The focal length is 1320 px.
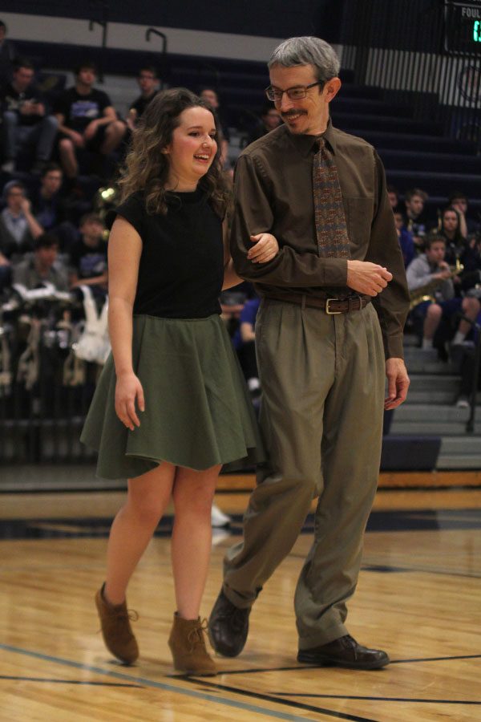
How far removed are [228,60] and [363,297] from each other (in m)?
10.7

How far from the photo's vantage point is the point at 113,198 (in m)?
9.77

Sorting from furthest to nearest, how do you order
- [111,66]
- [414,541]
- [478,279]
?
1. [111,66]
2. [478,279]
3. [414,541]

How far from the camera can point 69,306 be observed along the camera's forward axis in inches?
341

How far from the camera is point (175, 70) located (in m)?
13.1

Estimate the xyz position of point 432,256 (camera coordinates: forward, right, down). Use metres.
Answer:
(10.61, 1.55, -0.84)

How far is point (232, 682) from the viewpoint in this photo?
10.5 feet

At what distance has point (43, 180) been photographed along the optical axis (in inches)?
402

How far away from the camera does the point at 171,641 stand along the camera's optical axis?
3318mm

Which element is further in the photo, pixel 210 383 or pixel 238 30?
pixel 238 30

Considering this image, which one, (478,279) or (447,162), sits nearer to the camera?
(478,279)

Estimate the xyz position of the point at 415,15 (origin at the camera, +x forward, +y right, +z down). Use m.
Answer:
(14.33, 1.91, -3.76)

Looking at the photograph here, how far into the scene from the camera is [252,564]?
347 cm

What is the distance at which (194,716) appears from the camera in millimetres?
2842

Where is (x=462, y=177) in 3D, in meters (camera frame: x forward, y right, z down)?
(13.17, 2.22, -1.83)

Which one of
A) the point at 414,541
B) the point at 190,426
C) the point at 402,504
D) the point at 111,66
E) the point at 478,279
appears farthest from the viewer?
the point at 111,66

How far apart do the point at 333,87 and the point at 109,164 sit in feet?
25.7

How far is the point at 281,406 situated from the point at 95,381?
5.46 metres

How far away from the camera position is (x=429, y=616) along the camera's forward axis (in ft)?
13.8

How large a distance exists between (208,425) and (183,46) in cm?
1124

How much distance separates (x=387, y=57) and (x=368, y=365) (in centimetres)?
1151

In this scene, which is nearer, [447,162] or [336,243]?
[336,243]

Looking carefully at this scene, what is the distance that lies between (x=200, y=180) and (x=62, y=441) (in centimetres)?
548
